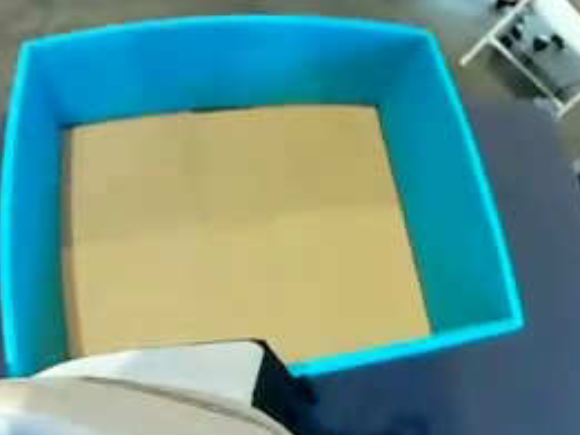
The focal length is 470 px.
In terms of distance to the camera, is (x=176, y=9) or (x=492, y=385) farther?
(x=176, y=9)

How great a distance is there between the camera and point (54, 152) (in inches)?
16.45

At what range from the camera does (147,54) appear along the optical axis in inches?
15.45

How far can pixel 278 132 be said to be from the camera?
1.656 ft

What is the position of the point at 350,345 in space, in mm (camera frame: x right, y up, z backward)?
(57, -121, -430)

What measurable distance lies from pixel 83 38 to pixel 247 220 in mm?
236

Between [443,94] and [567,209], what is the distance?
0.31 m

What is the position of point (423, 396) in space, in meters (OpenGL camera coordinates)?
(0.134, -0.177, -0.431)

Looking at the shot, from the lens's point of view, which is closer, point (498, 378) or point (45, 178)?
point (45, 178)

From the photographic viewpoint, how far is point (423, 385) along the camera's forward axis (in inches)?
17.13

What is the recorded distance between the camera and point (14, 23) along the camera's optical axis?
56.46 inches

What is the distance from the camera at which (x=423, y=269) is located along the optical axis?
463 millimetres

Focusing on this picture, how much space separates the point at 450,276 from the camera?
421 mm

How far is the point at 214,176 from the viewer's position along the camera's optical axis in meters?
0.47

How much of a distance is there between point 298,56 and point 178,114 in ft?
0.46

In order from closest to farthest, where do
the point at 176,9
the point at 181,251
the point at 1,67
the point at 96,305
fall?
the point at 96,305, the point at 181,251, the point at 1,67, the point at 176,9

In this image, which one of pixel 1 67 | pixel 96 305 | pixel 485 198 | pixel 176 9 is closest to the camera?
pixel 485 198

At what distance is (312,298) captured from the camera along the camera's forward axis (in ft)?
1.45

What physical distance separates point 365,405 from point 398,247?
0.17 m

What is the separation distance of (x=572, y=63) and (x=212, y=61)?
2.28m

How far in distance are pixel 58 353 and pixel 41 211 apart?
0.12 m

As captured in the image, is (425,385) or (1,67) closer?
(425,385)

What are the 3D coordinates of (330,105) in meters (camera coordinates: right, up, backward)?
(0.043, 0.131, -0.532)
